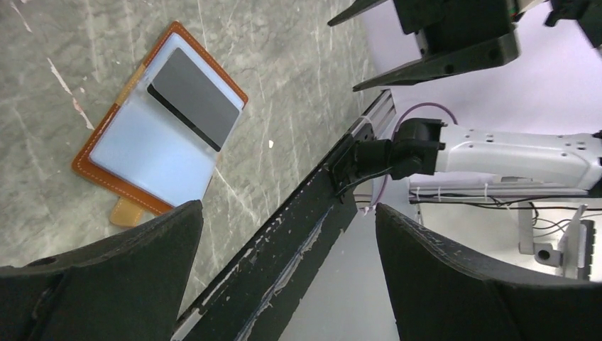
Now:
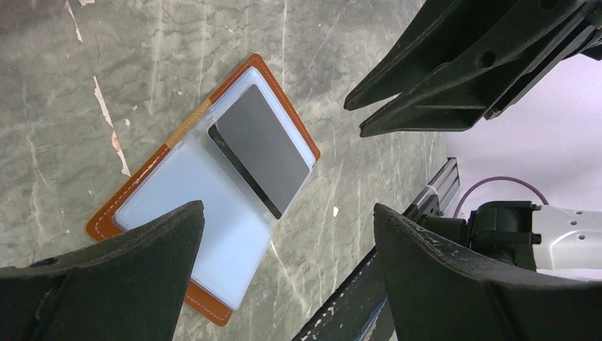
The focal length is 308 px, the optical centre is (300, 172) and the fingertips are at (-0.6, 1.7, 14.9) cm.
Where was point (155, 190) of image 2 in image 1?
[115, 138]
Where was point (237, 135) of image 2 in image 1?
[171, 90]
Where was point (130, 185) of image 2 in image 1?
[95, 135]
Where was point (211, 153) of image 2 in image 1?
[153, 106]
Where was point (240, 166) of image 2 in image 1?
[180, 114]
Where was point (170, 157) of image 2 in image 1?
[121, 112]
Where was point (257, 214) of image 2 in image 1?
[200, 150]
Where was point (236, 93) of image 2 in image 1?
[164, 56]
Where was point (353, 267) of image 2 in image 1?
[295, 187]
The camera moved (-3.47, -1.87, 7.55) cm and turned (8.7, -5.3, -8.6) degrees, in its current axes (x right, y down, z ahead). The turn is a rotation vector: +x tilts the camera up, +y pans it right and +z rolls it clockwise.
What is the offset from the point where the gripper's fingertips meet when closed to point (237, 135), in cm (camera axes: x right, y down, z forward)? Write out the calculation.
In image 1: (171, 90)
Lens distortion: small
With the camera's turn undone = (171, 90) rotated by (-8.7, 5.3, 8.6) degrees = (216, 125)
Disparity in x = 216 − 237 = -21 px
Pixels from centre = 216 − 300 = -84 px
Depth = (focal length × move right − pixels from centre × move ahead) / disparity = (308 × (-3.47) − (-84) × 7.55) / (-21) = (-1068.76 − (-634.2)) / (-21) = -434.56 / (-21) = 20.7 cm
Right of the camera = (x − centre x) × depth / focal length = (237 − 300) × 20.7 / 308 = -4.2 cm
Down from the camera = (y − centre y) × depth / focal length = (135 − 172) × 20.7 / 308 = -2.5 cm
Offset = (right, down, depth) − fingertips = (-4.2, -2.5, 20.7) − (-0.6, 1.7, 14.9) = (-3.6, -4.2, 5.8) cm
Would the fingertips close on that exact spot? no
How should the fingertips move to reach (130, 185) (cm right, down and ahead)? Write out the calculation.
In image 1: (95, 135)
Lens distortion: small
With the camera's turn undone = (95, 135) rotated by (-8.7, 5.3, 8.6) degrees = (140, 156)
Disparity in y = 156 − 185 = -29 px
Pixels from centre = 156 − 172 = -16 px
Depth = (focal length × move down − pixels from centre × move ahead) / disparity = (308 × (-1.87) − (-16) × 7.55) / (-29) = (-575.96 − (-120.8)) / (-29) = -455.16 / (-29) = 15.7 cm
Right of the camera = (x − centre x) × depth / focal length = (130 − 300) × 15.7 / 308 = -8.7 cm
Down from the camera = (y − centre y) × depth / focal length = (185 − 172) × 15.7 / 308 = 0.7 cm
Offset = (right, down, depth) − fingertips = (-8.7, 0.7, 15.7) − (-0.6, 1.7, 14.9) = (-8.1, -1.0, 0.8) cm
Would the fingertips close on that exact spot? no
